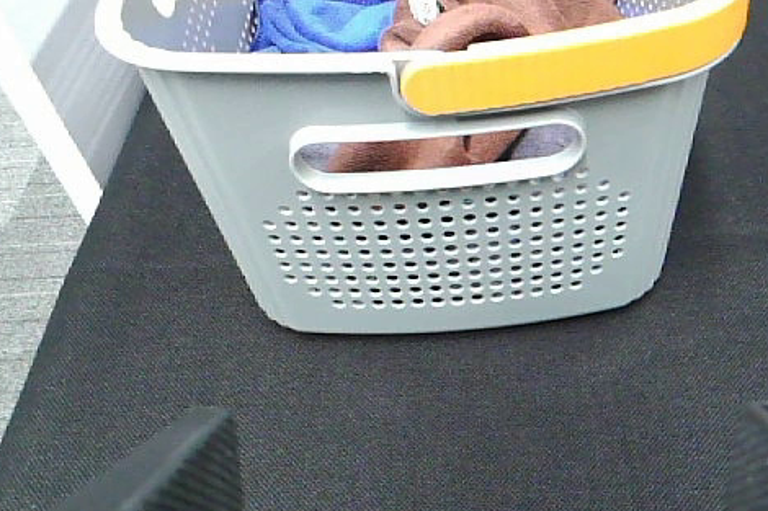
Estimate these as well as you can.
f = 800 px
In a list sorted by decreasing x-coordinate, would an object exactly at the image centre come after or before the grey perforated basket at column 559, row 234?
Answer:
after
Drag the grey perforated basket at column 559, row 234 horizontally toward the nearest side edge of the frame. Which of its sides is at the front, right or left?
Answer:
right
